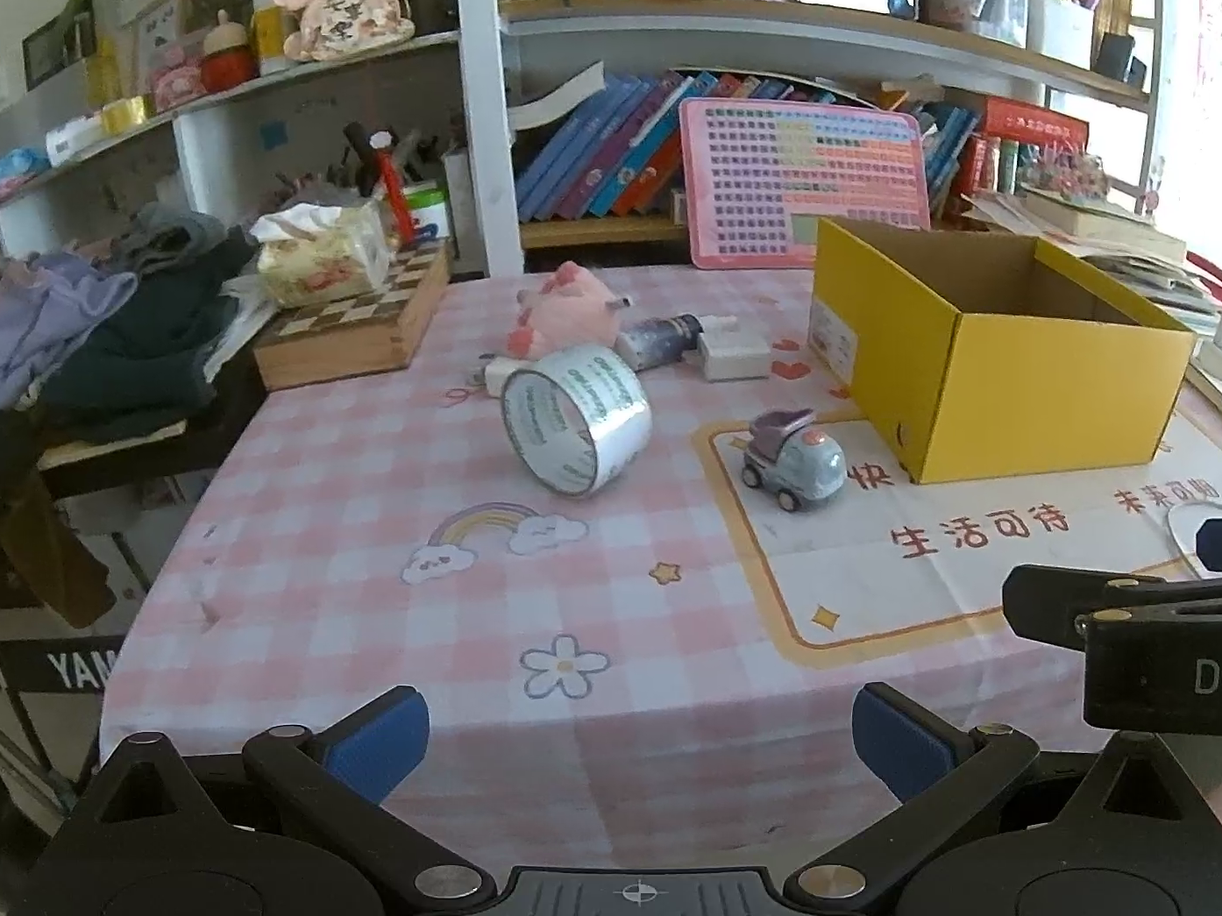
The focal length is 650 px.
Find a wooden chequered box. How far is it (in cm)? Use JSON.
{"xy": [352, 327], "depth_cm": 50.5}
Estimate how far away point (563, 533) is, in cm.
36.3
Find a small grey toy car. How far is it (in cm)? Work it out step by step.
Location: (795, 460)
Edge pixels: (794, 410), (794, 512)
Span in pixels = 512 − 410 = 102 px
Real span ≈ 5.9 cm
Distance = focal length × real span / span in pixels = 650 × 5.9 / 102 = 37.6 cm
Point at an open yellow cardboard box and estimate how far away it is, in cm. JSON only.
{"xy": [1010, 366], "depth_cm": 33.6}
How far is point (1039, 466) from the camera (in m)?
0.391
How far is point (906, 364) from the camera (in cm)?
37.9
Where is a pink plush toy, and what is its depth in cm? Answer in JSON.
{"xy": [567, 320], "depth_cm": 46.4}
